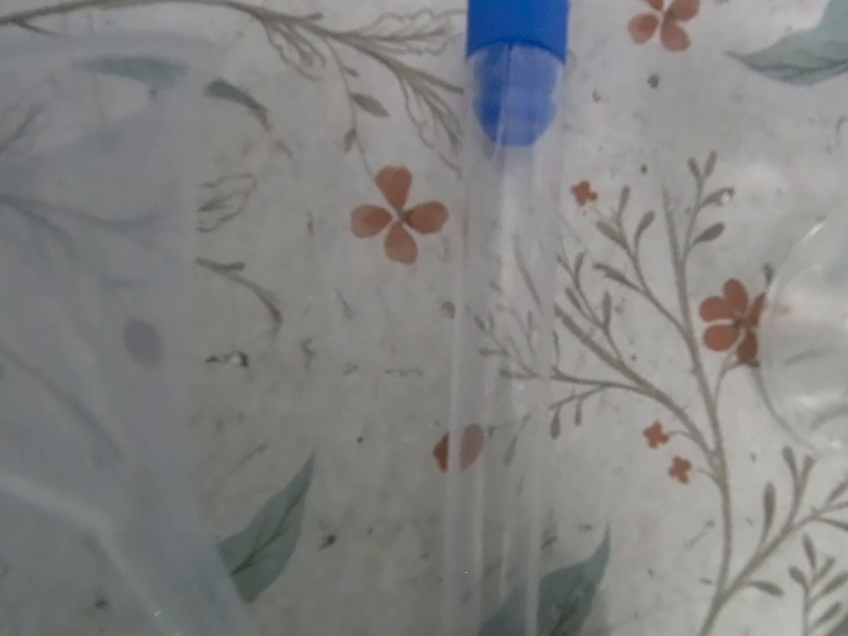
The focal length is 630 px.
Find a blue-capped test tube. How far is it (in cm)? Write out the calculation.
Position in the image: (513, 168)
Edges: (448, 434), (547, 439)
Apparent size = sqrt((547 - 448)**2 + (439 - 434)**2) = 99 px
True size ~ 1.6 cm
Distance from the camera = focal length * true size / apparent size = 630 * 1.6 / 99 = 10.2 cm
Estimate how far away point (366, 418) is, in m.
0.099
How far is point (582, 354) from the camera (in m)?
0.102
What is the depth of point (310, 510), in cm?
9.8
